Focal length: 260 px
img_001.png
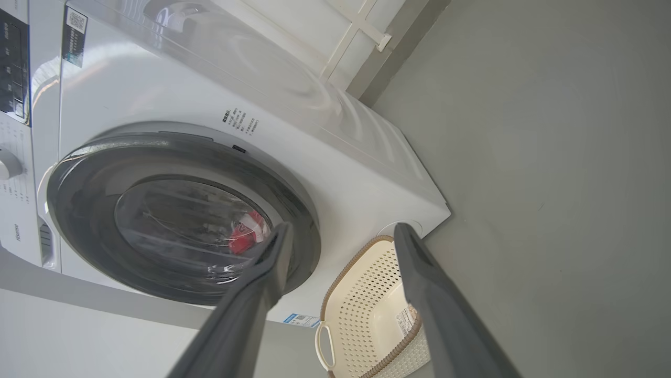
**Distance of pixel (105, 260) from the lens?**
Approx. 473 millimeters.

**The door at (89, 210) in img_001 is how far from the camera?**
Approx. 400 millimeters.

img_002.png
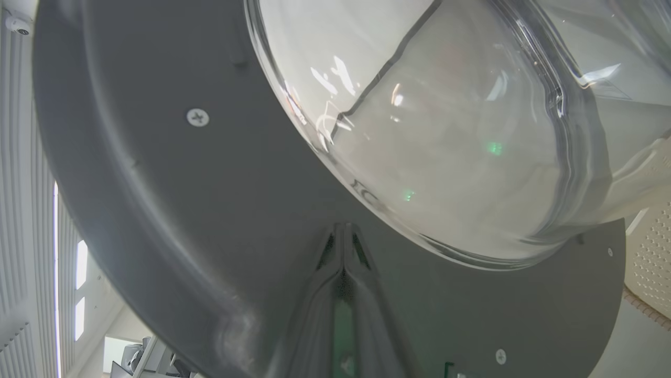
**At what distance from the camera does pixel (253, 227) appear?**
Approx. 104 millimeters.

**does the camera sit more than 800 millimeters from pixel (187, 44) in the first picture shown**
No.

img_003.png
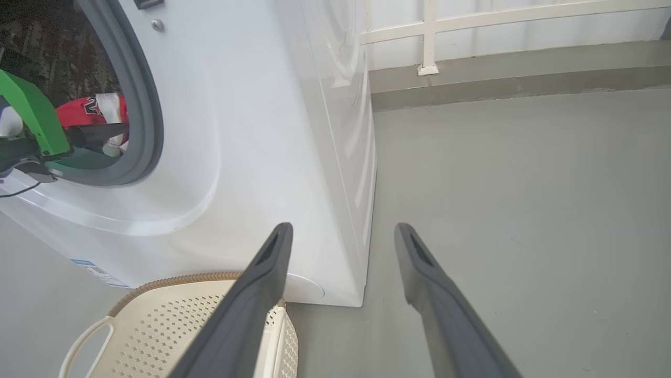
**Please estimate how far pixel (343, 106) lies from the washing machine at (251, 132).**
Approx. 122 millimeters.

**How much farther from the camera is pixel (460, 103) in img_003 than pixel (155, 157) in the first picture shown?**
493 millimeters.

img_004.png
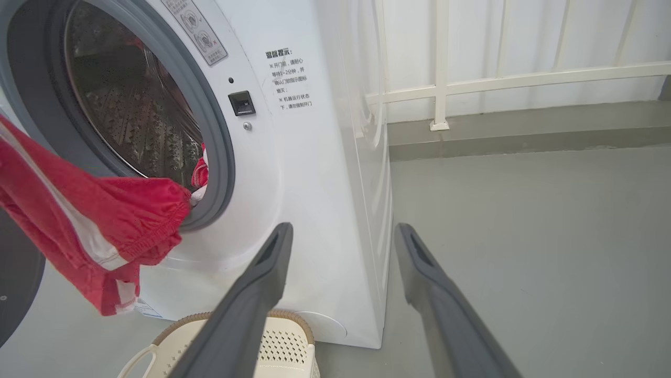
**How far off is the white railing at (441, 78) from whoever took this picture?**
Approx. 866 millimeters.

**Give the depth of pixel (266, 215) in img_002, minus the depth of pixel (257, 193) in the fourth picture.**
-196 millimeters.

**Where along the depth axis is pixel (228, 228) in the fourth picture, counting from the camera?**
Approx. 351 millimeters.

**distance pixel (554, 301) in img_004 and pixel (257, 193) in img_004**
Approx. 545 millimeters.

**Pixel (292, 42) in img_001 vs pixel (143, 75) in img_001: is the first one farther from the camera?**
Yes.

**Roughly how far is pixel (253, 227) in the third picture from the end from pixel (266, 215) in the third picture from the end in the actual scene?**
Approx. 7 millimeters.

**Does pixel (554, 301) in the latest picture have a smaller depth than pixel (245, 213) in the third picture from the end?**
No.

